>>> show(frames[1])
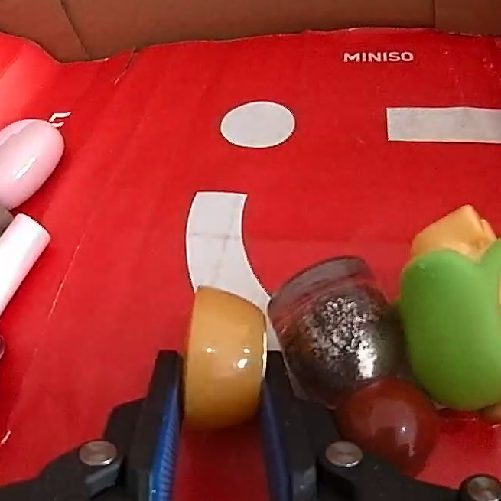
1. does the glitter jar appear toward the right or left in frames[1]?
Right.
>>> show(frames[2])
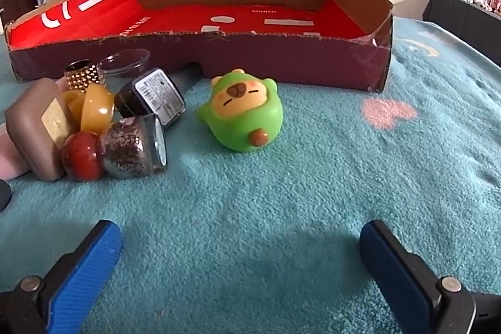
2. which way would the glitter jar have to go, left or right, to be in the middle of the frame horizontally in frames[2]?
Right.
